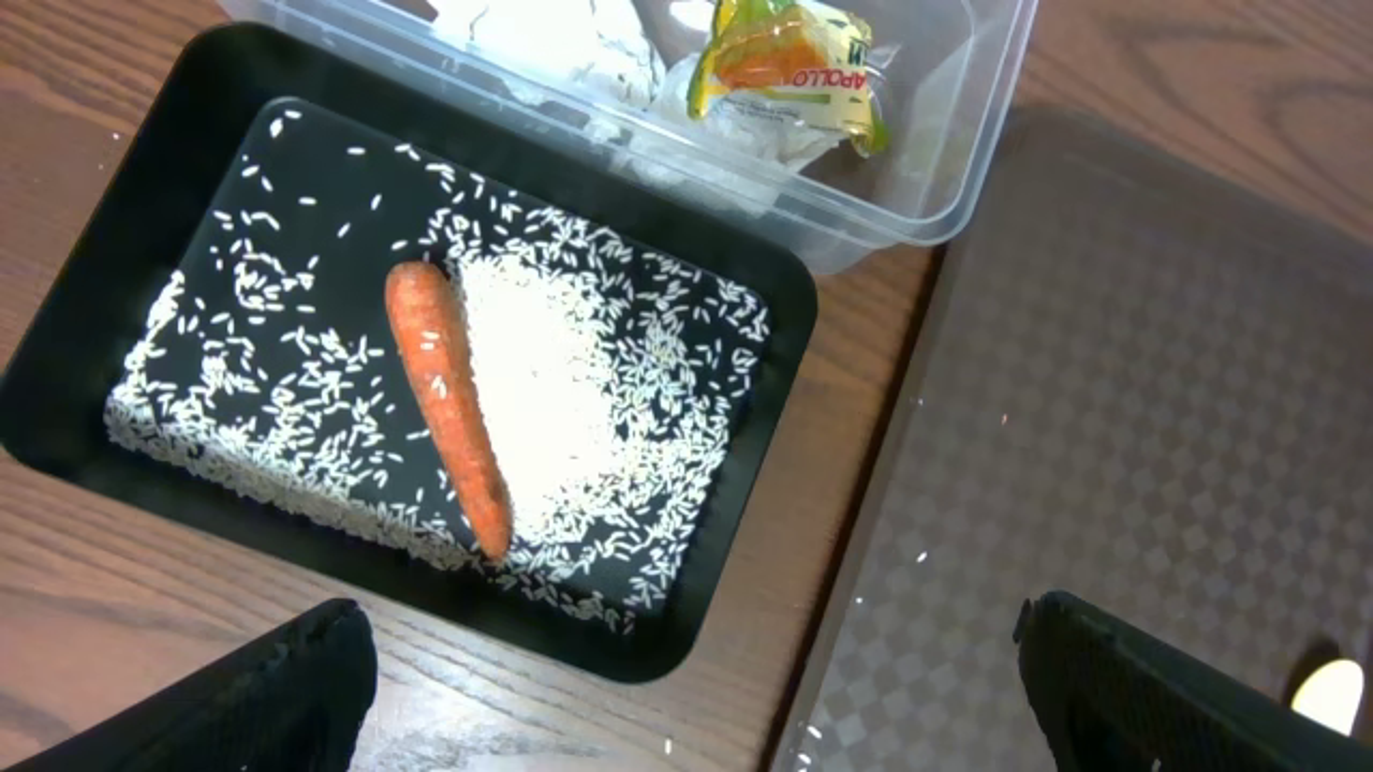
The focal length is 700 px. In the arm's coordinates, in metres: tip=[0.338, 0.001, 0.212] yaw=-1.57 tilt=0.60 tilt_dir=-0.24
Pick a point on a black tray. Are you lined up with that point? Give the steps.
Black tray: at (245, 65)
Where the gripper would land if it went straight down: (608, 521)
Error right in the image ≈ -0.156 m
Error up in the image ≈ 0.189 m
Image right, in the arm's axes = (cos(yaw), sin(yaw)) = (cos(-1.57), sin(-1.57)) = (0.001, -1.000)
Image up, in the arm's axes = (-sin(yaw), cos(yaw)) = (1.000, 0.001)
Move = error right · image right + error up · image up = -0.156 · (0.001, -1.000) + 0.189 · (1.000, 0.001) = (0.189, 0.156) m
Goal = tip + move = (0.338, 0.001) + (0.189, 0.156) = (0.527, 0.157) m
Distance to move = √(0.189² + 0.156²) = 0.245 m
Lined up (within 0.02 m)? 0.245 ≥ 0.02, so no
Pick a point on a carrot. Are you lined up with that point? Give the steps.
Carrot: at (425, 329)
Where the gripper would land if it went straight down: (608, 521)
Error right in the image ≈ -0.077 m
Error up in the image ≈ 0.079 m
Image right, in the arm's axes = (cos(yaw), sin(yaw)) = (cos(-1.57), sin(-1.57)) = (0.001, -1.000)
Image up, in the arm's axes = (-sin(yaw), cos(yaw)) = (1.000, 0.001)
Move = error right · image right + error up · image up = -0.077 · (0.001, -1.000) + 0.079 · (1.000, 0.001) = (0.079, 0.077) m
Goal = tip + move = (0.338, 0.001) + (0.079, 0.077) = (0.417, 0.078) m
Distance to move = √(0.079² + 0.077²) = 0.110 m
Lined up (within 0.02 m)? 0.110 ≥ 0.02, so no
